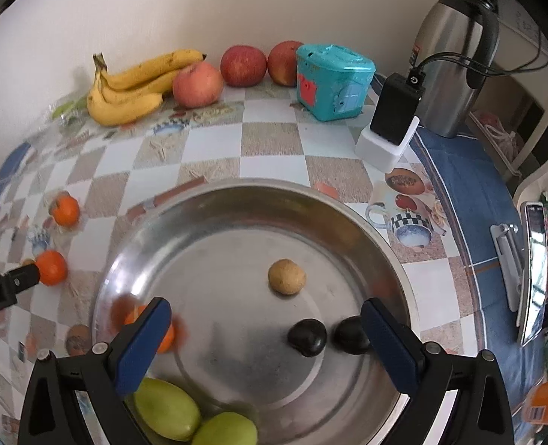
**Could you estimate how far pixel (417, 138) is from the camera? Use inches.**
10.4 inches

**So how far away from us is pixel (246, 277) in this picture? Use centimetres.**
17.2 centimetres

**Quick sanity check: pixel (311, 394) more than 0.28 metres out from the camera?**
no

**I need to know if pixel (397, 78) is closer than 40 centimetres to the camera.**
yes

